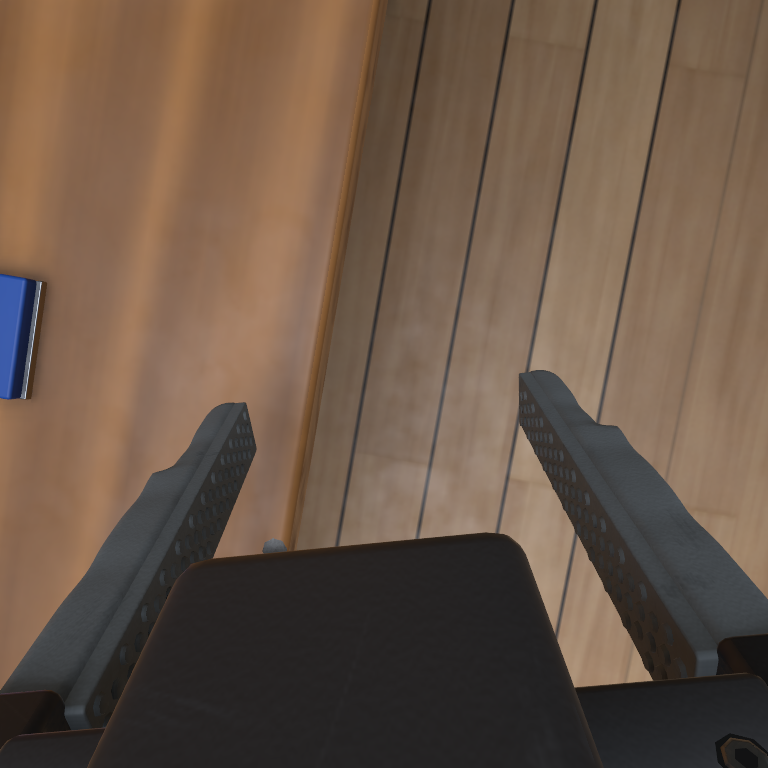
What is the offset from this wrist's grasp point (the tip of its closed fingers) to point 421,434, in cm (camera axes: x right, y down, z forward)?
(6.7, 8.2, 82.2)

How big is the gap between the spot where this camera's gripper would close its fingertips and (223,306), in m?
0.10

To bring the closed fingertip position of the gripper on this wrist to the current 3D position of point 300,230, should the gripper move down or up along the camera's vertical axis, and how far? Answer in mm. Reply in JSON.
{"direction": "up", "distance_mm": 73}

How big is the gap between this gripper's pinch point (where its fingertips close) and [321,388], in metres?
0.10

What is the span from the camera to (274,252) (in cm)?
23.2

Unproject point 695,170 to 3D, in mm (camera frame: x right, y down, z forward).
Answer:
(542, -371, 965)

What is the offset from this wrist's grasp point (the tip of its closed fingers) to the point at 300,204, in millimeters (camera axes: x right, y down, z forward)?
(-35, -83, 63)

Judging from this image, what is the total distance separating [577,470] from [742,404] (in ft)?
3.47

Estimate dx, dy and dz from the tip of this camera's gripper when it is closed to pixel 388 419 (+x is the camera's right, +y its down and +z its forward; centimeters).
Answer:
(0.8, 5.5, 82.1)

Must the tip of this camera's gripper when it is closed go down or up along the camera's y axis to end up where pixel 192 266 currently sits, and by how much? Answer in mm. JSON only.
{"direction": "up", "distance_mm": 58}

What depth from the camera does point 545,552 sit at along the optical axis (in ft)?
3.29

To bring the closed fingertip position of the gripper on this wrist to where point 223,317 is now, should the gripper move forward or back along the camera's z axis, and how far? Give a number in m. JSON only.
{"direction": "forward", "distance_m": 0.065}

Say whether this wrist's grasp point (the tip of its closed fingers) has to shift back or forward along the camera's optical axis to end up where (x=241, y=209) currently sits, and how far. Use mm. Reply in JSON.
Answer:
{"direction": "forward", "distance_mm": 63}

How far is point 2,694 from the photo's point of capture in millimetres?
74

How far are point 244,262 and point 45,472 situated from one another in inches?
4.88

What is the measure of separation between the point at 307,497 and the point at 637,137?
0.86 m

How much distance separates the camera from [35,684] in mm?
78

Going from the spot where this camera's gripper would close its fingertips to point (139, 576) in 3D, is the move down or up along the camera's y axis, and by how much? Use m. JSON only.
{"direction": "down", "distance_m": 0.026}

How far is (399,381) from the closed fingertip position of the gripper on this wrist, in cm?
81.8

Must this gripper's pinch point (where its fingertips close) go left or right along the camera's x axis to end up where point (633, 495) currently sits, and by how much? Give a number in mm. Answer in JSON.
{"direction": "right", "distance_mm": 46}
